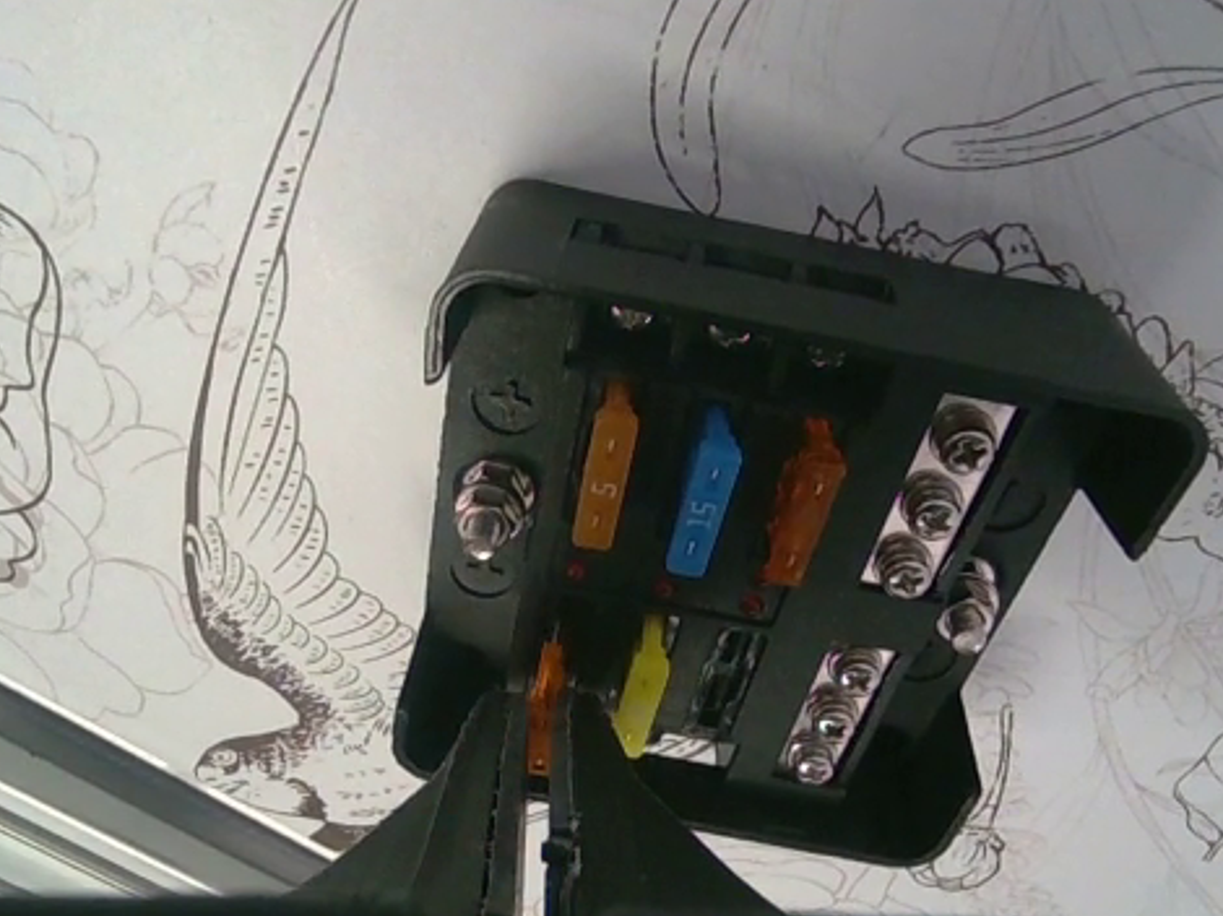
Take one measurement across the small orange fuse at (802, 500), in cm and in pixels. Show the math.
Physical size ≈ 2.1 cm
Opposite edges: (770, 583), (829, 433)
Size in the image = √((829 - 770)² + (583 - 433)²) = 161 px
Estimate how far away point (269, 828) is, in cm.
23.6
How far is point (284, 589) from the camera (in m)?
0.185
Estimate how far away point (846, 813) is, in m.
0.165
